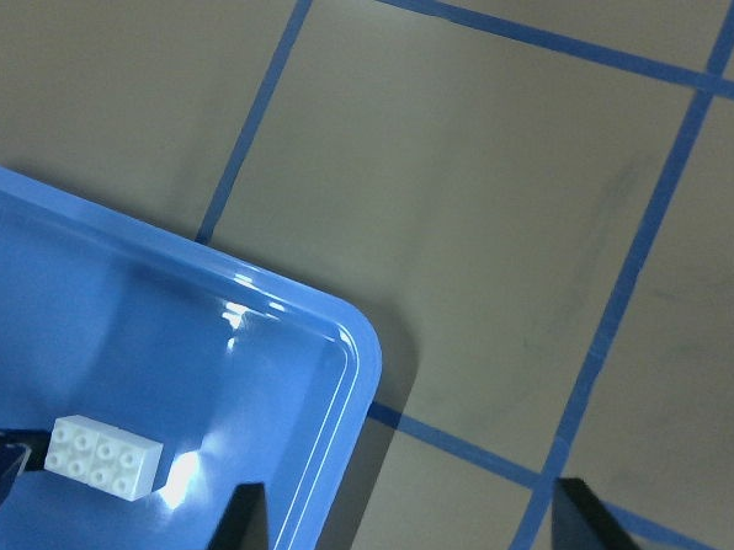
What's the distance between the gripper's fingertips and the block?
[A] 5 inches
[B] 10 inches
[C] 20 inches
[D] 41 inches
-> [B] 10 inches
